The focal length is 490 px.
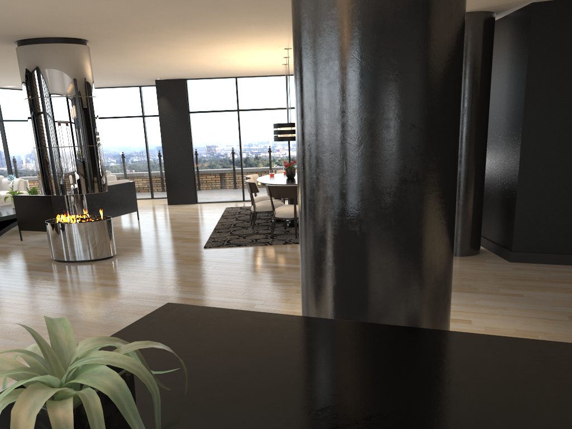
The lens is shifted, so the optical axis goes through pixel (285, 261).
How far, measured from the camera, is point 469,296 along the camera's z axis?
4.64 metres

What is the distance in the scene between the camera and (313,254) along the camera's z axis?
2394 millimetres

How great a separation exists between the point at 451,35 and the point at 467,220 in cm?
399

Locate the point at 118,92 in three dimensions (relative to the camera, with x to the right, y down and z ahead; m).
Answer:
(-4.06, -4.11, 11.96)

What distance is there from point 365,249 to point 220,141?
371 inches

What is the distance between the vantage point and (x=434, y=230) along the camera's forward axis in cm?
241

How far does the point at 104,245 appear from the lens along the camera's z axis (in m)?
6.52

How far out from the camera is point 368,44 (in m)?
2.08

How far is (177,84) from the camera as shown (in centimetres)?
1071

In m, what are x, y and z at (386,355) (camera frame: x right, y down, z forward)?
(0.23, 0.22, 1.16)

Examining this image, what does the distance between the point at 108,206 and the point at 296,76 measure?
23.8 ft

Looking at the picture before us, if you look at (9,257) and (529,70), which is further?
(9,257)

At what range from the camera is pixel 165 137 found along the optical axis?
36.1 ft

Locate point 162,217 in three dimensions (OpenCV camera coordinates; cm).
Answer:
(-244, -87, 975)

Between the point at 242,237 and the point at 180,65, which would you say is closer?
the point at 242,237

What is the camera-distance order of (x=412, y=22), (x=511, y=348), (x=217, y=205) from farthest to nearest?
(x=217, y=205)
(x=412, y=22)
(x=511, y=348)

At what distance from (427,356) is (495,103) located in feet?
18.6

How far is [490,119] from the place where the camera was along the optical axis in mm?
6082

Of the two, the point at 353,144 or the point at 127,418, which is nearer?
the point at 127,418

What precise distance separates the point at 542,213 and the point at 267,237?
371 centimetres

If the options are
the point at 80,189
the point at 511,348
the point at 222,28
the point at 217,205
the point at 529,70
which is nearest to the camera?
the point at 511,348

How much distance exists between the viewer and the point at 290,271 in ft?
18.7

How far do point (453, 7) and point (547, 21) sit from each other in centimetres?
364
